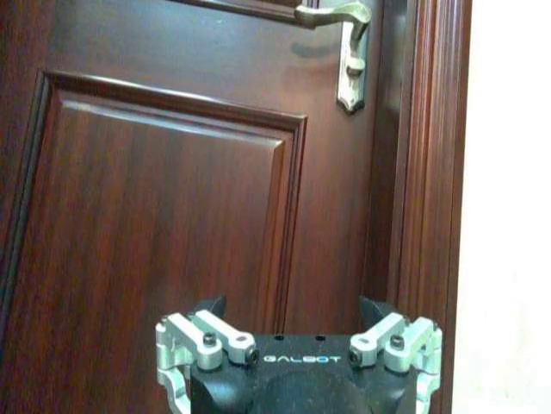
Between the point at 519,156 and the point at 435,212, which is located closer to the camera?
the point at 435,212

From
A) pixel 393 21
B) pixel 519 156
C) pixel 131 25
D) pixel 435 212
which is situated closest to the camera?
pixel 435 212

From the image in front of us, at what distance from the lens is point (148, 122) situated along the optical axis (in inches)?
18.07

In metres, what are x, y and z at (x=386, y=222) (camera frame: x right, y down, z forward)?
(0.145, 0.013, 0.374)

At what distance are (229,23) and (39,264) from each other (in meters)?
0.422

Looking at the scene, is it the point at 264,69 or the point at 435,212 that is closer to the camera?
the point at 435,212

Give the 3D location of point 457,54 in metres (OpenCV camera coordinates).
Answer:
(0.230, -0.149, 0.357)

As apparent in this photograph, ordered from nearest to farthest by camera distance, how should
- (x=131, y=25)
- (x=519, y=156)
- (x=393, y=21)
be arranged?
1. (x=519, y=156)
2. (x=393, y=21)
3. (x=131, y=25)

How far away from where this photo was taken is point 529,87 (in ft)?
1.223

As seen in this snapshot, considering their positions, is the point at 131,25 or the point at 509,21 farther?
the point at 131,25

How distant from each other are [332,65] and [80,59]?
0.424m

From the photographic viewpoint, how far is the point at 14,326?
42.7cm

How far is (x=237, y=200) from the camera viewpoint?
17.72 inches

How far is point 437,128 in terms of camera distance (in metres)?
0.348

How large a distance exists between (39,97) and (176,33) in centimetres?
23.6

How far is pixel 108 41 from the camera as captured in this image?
0.470 m

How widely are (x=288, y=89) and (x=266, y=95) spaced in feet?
0.126

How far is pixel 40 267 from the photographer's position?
1.426ft

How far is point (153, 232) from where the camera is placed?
1.457 ft

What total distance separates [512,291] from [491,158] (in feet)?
0.420

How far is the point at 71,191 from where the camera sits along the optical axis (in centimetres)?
44.5

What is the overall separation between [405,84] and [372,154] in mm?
99

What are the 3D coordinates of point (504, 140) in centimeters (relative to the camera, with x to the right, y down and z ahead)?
(29.6, -6.9, 36.4)
